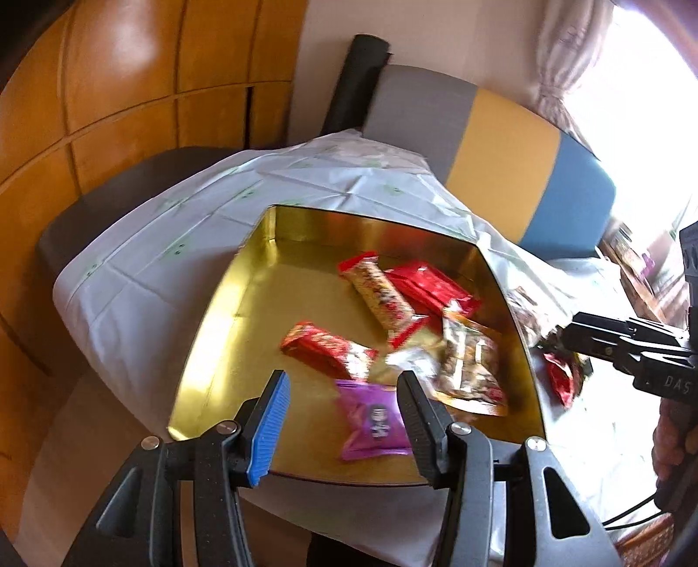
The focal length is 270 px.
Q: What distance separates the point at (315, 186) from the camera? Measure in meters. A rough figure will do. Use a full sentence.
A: From where the picture was taken, the point at (315, 186) is about 0.45 m away.
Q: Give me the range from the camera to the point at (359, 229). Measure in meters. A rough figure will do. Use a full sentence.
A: From the lens, the point at (359, 229) is about 0.32 m away.
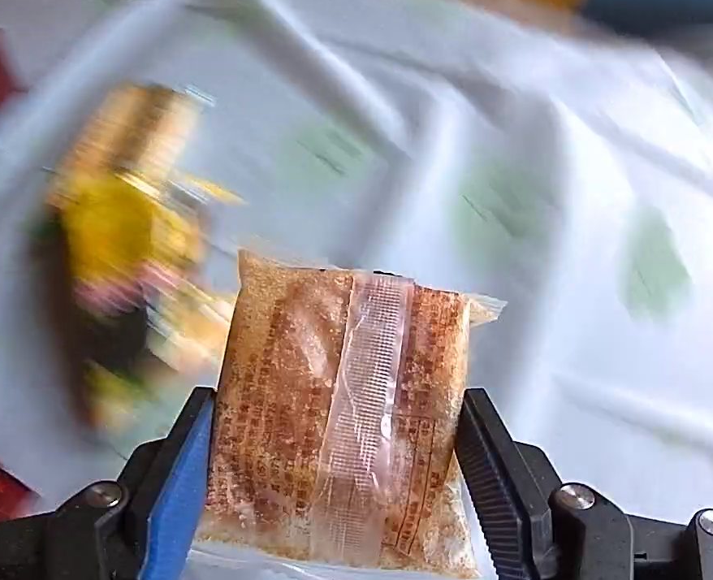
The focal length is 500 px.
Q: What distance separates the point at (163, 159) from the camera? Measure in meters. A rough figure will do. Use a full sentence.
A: From where the picture was taken, the point at (163, 159) is about 0.23 m away.
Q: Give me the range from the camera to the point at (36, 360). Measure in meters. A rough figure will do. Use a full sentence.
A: From the lens, the point at (36, 360) is about 0.18 m away.
